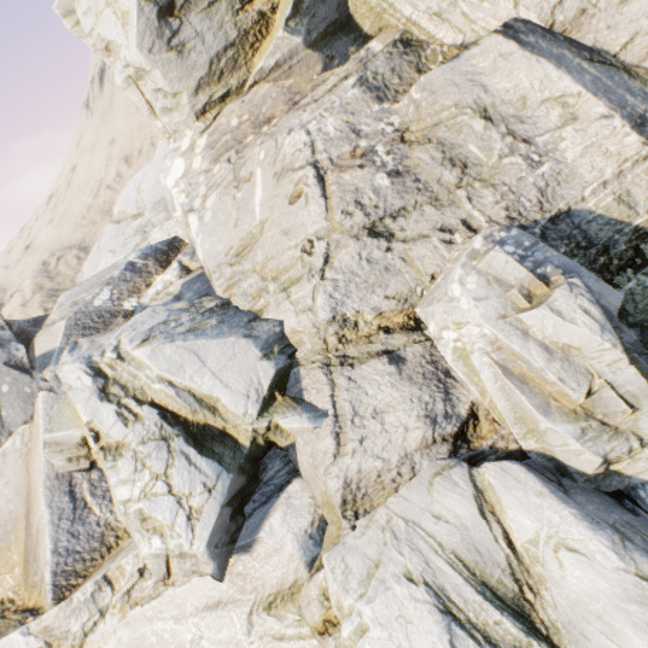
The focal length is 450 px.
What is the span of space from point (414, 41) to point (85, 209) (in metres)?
34.6

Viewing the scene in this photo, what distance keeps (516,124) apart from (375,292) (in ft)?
14.8

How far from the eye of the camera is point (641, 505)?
279 inches

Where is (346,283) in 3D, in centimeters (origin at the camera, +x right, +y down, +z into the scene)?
(44, -83, 925)

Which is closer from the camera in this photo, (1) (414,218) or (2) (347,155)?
(1) (414,218)

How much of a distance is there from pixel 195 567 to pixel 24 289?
1091 inches

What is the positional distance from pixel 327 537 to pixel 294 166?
8.01 m

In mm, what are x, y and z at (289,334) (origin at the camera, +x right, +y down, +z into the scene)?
(-732, 217, 9420)

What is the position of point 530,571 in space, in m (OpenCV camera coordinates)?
(2.88, 3.46, 6.45)

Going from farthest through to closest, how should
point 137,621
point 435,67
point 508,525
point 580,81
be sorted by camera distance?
point 435,67
point 580,81
point 137,621
point 508,525

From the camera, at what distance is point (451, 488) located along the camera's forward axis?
742 cm

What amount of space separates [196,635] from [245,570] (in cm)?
138

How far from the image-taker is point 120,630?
850 cm

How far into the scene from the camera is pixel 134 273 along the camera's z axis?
12.9 m

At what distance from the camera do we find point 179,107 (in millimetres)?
13478

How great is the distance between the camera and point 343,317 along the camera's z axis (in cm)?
910

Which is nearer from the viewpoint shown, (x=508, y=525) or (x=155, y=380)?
(x=508, y=525)

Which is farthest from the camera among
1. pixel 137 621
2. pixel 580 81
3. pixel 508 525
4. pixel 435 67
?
pixel 435 67

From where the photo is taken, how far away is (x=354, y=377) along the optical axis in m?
8.59

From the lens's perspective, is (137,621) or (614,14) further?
(614,14)

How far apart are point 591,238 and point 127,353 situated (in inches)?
372

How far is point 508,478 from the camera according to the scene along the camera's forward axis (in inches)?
276

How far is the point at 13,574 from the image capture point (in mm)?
10045
